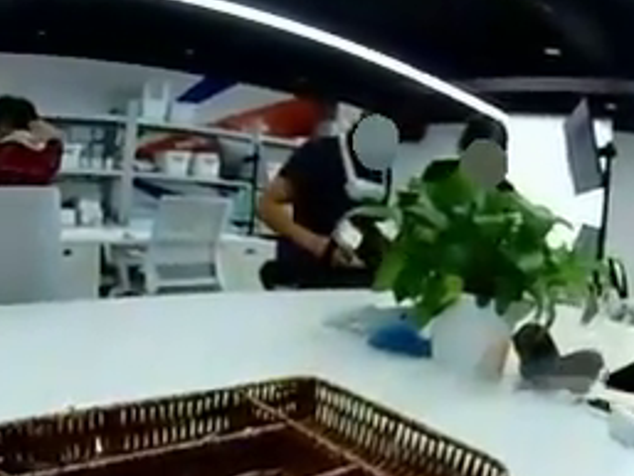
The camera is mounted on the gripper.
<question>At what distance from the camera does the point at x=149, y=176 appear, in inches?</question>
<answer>Approx. 169.5in</answer>
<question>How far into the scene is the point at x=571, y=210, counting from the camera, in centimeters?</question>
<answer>Approx. 457.4cm</answer>
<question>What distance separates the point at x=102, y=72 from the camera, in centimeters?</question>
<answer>Approx. 436.8cm</answer>
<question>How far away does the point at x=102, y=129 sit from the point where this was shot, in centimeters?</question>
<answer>Approx. 424.1cm</answer>
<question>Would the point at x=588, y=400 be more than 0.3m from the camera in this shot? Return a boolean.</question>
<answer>True</answer>
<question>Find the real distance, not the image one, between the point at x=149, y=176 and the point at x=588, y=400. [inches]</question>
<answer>Approx. 162.5in</answer>
